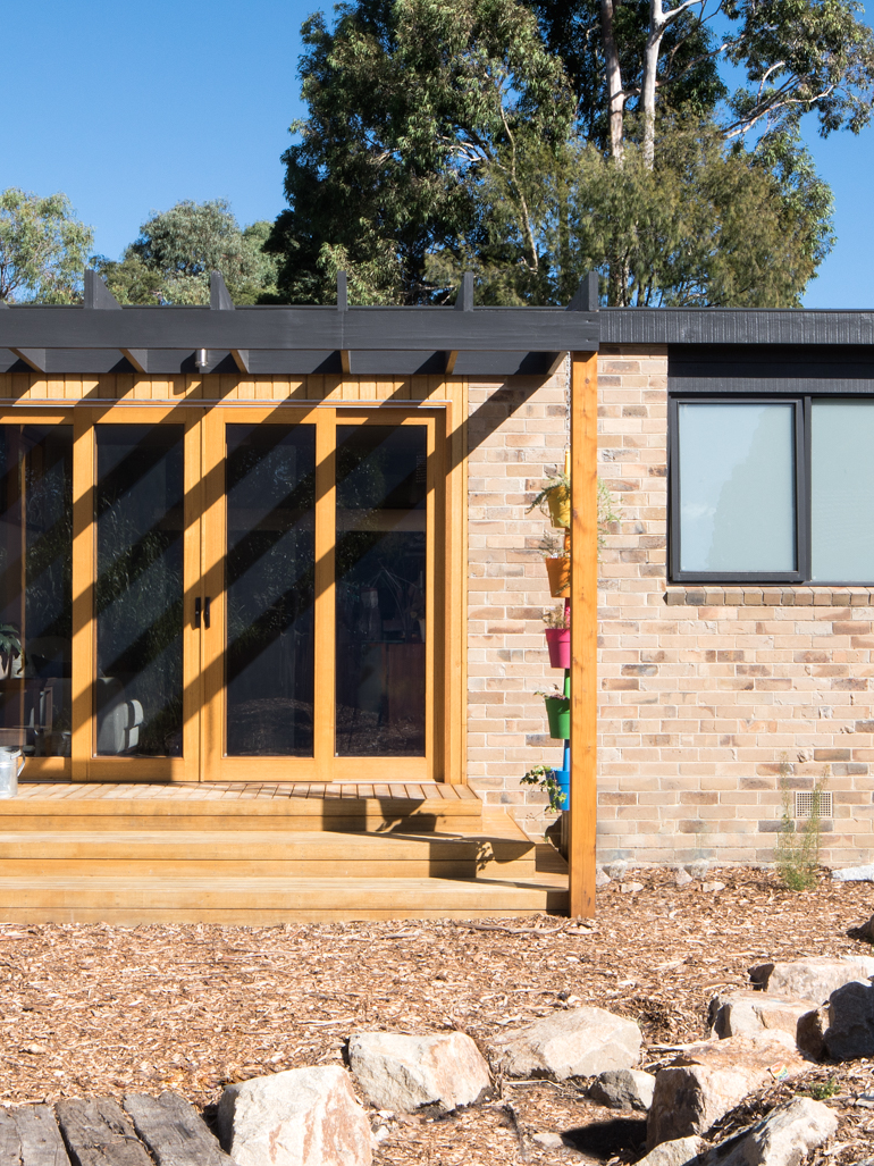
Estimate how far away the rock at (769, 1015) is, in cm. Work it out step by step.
Opposite edges: (707, 1008), (814, 1010)
True size ≈ 36.2 cm
Size in the image = √((814 - 707)² + (1010 - 1008)²) = 107 px
Focal length ≈ 1350 px
Distance from the camera = focal length × true size / size in the image = 1350 × 36.2 / 107 = 456.7 cm
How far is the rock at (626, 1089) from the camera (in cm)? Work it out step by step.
Opposite edges: (590, 1089), (654, 1089)
True size ≈ 19.9 cm
Size in the image = 654 - 590 = 64 px
Distance from the camera = focal length × true size / size in the image = 1350 × 19.9 / 64 = 419.8 cm
